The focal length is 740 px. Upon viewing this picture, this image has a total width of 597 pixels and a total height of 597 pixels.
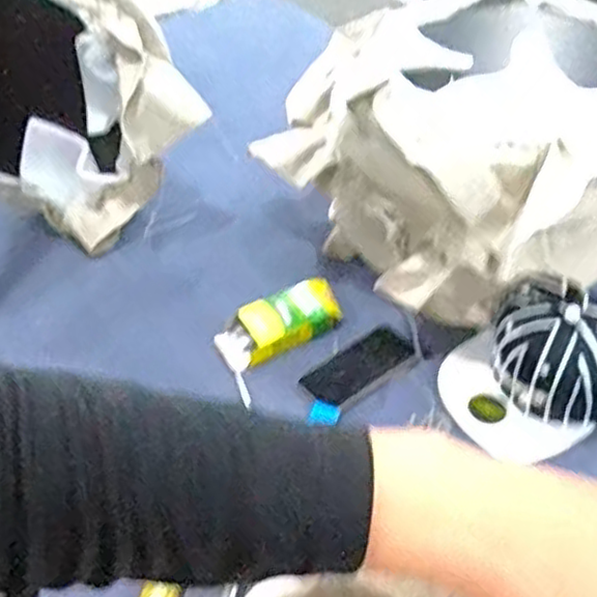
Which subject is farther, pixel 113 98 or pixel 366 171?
pixel 113 98

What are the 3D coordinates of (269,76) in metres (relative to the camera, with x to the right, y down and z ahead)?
(-0.058, -0.452, 1.504)

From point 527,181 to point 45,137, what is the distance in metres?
0.761

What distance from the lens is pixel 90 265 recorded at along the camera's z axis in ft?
4.044

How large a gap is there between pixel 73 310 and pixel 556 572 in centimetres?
108.4

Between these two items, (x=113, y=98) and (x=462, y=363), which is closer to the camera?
(x=462, y=363)

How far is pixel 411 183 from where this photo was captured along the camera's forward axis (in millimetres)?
934

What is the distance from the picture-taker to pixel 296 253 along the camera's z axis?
1228mm

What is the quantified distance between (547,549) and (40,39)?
3.542ft

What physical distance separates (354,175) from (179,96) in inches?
11.24

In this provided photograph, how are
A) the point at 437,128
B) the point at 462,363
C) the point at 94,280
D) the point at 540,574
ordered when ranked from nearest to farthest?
the point at 540,574 → the point at 437,128 → the point at 462,363 → the point at 94,280

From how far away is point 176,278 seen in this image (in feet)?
4.069

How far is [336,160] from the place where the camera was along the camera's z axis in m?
1.049

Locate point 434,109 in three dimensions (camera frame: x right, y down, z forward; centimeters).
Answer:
(15.3, -21.2, 83.1)

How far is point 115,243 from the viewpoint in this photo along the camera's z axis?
1.207 meters

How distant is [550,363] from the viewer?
832 millimetres

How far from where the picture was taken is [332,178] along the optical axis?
1.057 meters

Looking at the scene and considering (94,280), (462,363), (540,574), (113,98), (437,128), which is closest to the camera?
(540,574)

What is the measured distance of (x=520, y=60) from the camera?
2.678 feet

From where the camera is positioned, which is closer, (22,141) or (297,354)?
(297,354)

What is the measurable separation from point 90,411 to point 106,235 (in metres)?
0.963

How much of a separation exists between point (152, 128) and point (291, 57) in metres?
0.560

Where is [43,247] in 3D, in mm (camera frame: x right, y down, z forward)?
(-432, -87, 1246)
